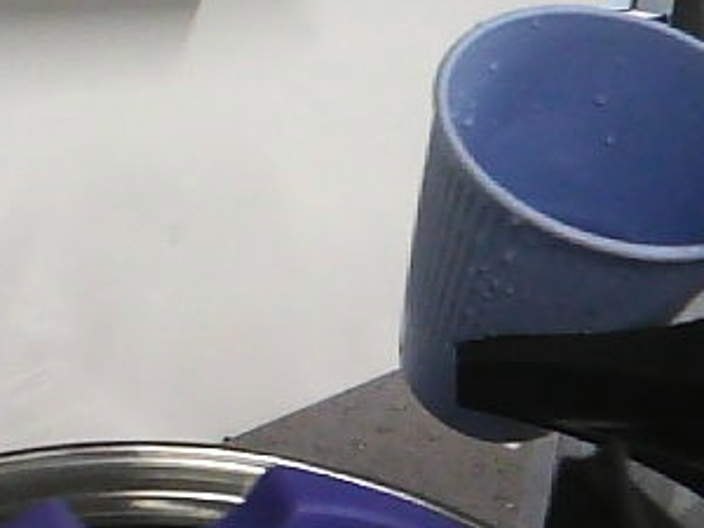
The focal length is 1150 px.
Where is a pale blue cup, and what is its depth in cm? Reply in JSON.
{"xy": [608, 160], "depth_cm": 30.3}
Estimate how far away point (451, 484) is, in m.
0.64
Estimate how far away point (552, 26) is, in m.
0.29
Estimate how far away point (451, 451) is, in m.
0.68
